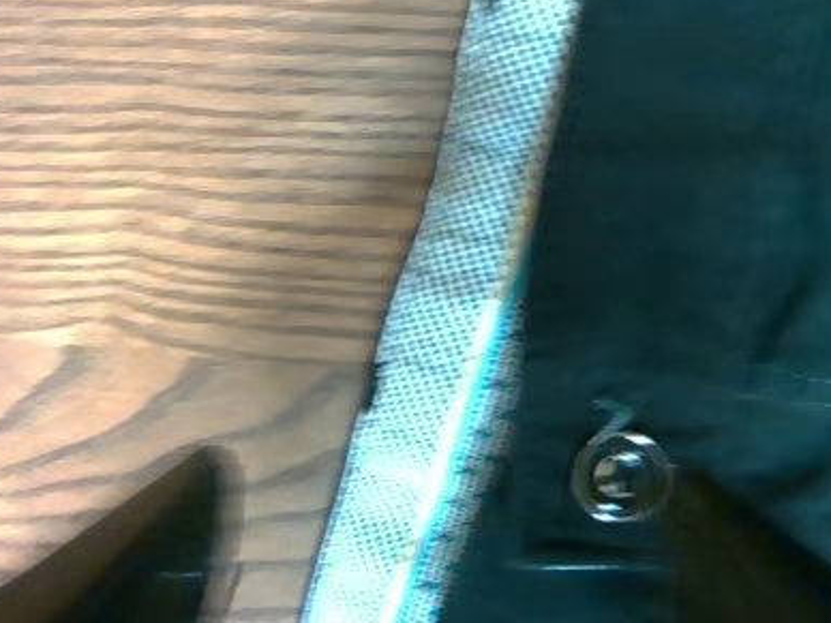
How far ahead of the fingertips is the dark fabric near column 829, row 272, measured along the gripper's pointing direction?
4.2 centimetres
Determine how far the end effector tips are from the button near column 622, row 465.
5.6 centimetres
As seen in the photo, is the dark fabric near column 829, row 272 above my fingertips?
yes
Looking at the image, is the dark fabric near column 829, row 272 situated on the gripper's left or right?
right
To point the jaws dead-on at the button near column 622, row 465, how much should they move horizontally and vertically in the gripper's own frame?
right 3.5 centimetres and down 2.9 centimetres
